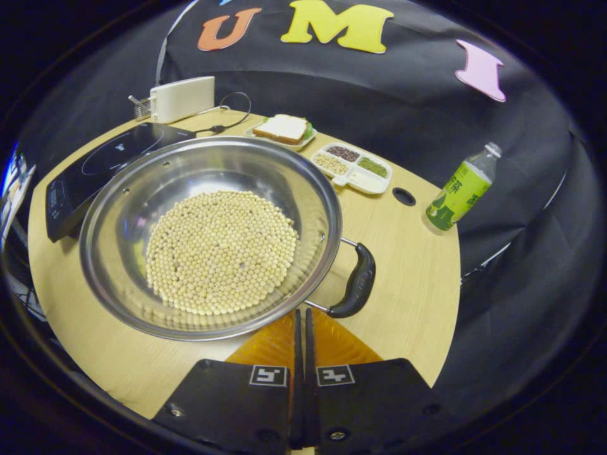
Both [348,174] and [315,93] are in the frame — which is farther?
[315,93]

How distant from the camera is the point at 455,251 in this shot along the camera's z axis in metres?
0.305

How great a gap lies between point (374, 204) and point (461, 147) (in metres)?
0.442

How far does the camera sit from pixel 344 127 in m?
0.585

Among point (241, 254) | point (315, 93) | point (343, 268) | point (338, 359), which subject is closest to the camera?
point (338, 359)

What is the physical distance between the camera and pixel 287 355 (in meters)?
0.083

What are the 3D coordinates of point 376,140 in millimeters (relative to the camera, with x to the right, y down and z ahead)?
(237, -319, 572)

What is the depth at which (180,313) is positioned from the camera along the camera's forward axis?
14.4 cm

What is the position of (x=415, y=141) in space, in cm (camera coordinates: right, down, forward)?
(35.1, -30.7, 51.1)

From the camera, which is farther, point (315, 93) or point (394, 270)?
point (315, 93)

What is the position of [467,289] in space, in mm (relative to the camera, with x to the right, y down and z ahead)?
(748, 310, 656)

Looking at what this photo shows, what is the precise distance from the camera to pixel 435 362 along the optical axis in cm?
16.2

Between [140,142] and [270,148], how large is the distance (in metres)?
0.294

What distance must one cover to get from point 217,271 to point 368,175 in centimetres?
34.4

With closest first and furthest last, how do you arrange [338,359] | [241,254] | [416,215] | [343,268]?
[338,359] < [241,254] < [343,268] < [416,215]

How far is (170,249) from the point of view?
19.3 centimetres

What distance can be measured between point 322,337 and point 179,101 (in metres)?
0.711

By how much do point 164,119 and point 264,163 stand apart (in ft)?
1.604

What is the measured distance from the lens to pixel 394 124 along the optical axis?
508mm

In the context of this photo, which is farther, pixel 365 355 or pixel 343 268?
pixel 343 268

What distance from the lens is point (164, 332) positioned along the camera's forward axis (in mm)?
92

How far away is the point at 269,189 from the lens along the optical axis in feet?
0.840

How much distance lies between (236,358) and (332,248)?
0.107 metres
